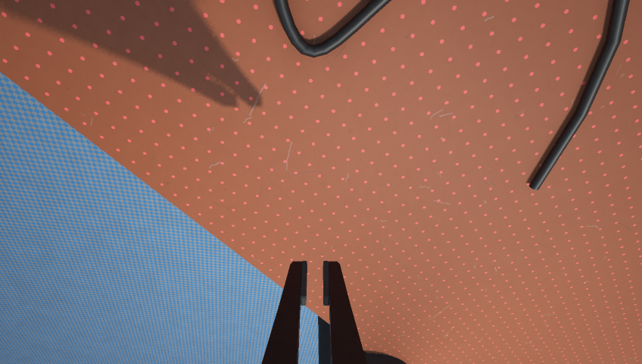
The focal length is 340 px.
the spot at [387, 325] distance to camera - 0.29 m
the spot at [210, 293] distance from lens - 1.63 m
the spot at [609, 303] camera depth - 0.27 m
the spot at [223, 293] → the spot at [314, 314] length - 0.47 m
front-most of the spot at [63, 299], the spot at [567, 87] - the spot at [567, 87]
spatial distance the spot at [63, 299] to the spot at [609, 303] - 2.04 m
